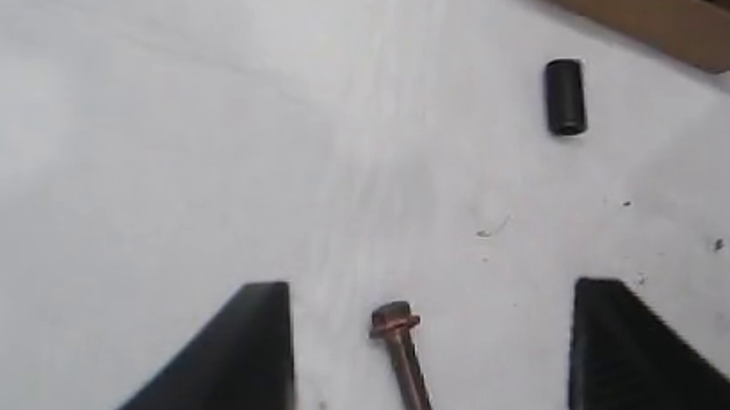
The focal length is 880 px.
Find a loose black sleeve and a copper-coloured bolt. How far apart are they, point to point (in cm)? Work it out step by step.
Loose black sleeve: pixel (563, 95), depth ≈ 40.7 cm
Copper-coloured bolt: pixel (415, 401), depth ≈ 32.7 cm
Offset in the image plane ≈ 13.3 cm
Depth offset = 40.7 − 32.7 = 8.0 cm
Distance = √(offset in the image plane² + depth offset²) = √(13.3² + 8.0²) = 15.5 cm
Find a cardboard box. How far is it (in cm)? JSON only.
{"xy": [643, 20], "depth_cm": 44.2}
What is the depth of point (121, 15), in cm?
32.8
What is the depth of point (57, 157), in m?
0.301
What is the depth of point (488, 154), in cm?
39.1
